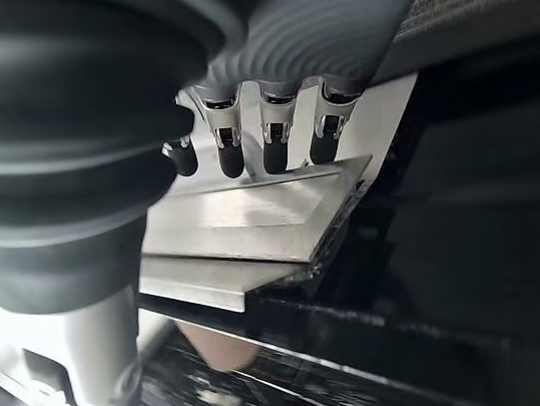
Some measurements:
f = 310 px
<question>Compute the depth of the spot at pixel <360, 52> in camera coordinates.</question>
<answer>about 9.1 centimetres</answer>
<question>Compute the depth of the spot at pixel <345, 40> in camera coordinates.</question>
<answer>about 8.5 centimetres</answer>
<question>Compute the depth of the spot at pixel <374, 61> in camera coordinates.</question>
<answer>about 9.8 centimetres</answer>
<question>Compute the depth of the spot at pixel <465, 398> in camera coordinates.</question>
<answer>about 8.2 centimetres</answer>
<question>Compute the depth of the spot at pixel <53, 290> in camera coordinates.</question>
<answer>about 6.2 centimetres</answer>
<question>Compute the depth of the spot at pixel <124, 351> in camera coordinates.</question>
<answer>about 8.2 centimetres</answer>
